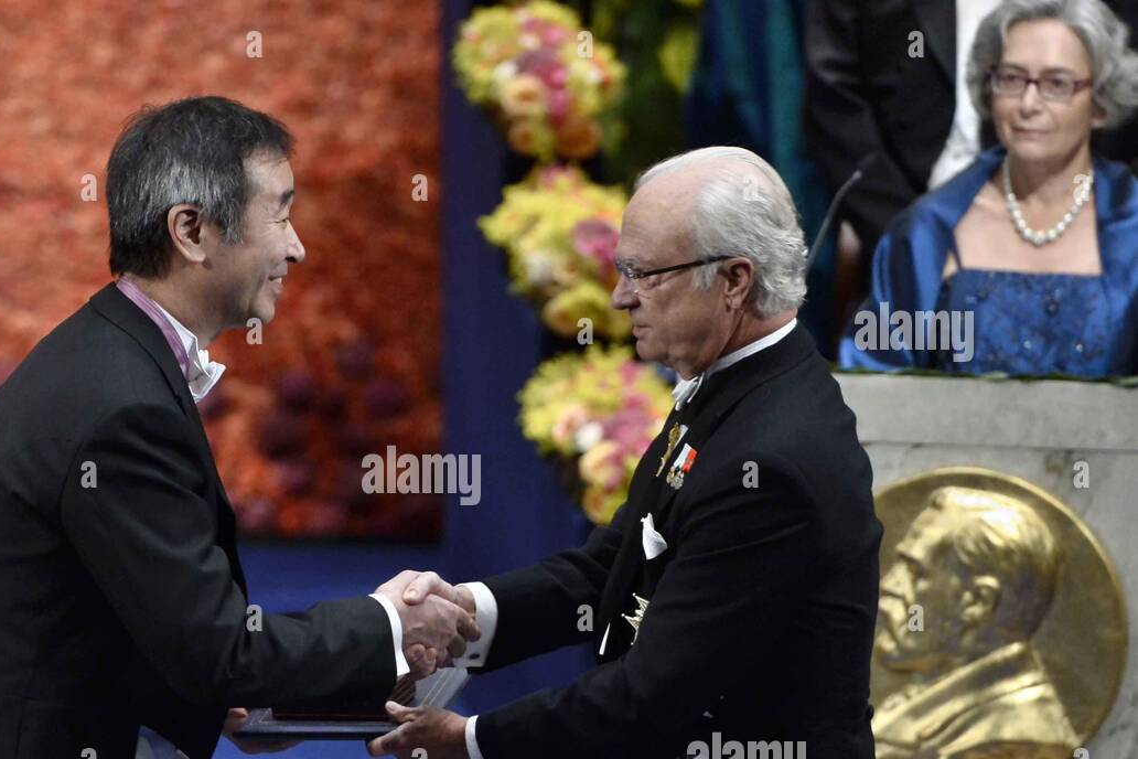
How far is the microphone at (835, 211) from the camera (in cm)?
1017.2
